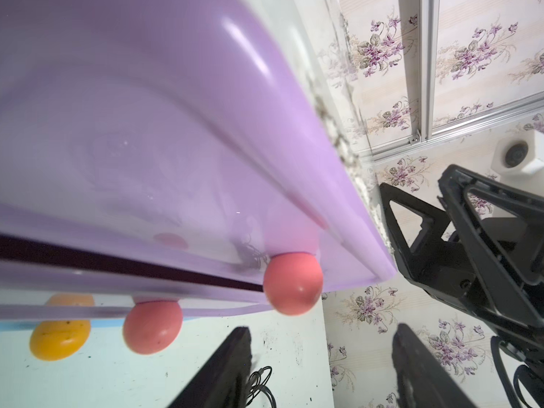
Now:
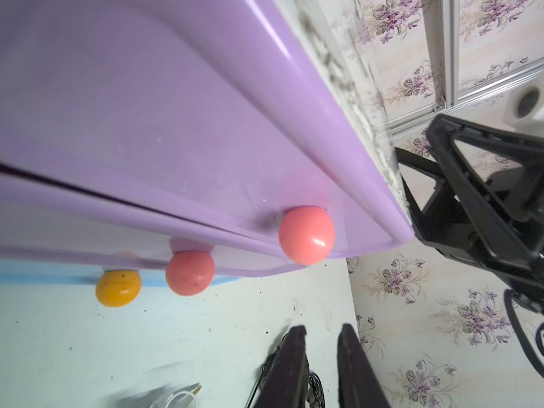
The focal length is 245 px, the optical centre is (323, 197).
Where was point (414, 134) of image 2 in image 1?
[391, 163]
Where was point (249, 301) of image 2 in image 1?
[215, 337]
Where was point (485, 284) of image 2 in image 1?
[454, 315]
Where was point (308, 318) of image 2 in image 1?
[278, 352]
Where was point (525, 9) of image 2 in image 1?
[491, 62]
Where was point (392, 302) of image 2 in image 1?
[364, 331]
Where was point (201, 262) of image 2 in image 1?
[167, 314]
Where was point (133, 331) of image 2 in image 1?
[71, 384]
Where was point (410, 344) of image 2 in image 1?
[381, 376]
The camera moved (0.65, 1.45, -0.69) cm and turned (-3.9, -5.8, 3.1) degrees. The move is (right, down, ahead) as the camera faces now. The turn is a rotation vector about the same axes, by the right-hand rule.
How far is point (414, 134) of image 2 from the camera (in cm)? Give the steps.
In image 1: (391, 163)
Lens distortion: small
With the camera's turn undone = (391, 163) rotated by (3.9, 5.8, -3.1) degrees = (417, 140)
Parallax in y = 140 − 134 = 6 px, too small to triangulate
Depth ≈ 77.0 cm
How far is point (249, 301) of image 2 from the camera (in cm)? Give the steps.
In image 1: (215, 337)
Lens distortion: small, but non-square pixels can throw off triangulation
Depth ≈ 31.9 cm
